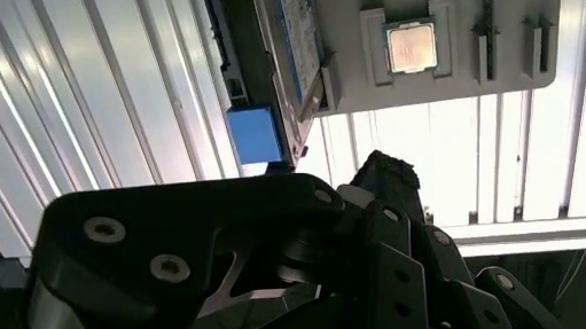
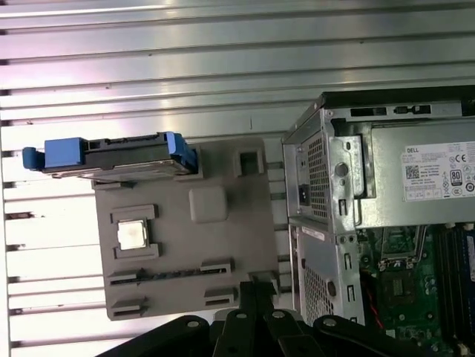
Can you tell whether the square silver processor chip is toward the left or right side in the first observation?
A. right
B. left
A
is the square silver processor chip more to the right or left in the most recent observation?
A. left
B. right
A
